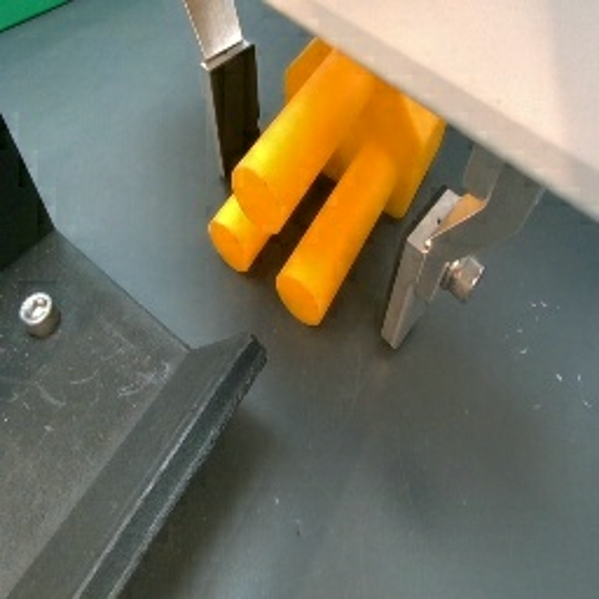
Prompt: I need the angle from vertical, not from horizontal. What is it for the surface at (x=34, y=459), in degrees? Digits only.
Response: 89

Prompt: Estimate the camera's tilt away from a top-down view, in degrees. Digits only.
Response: 37

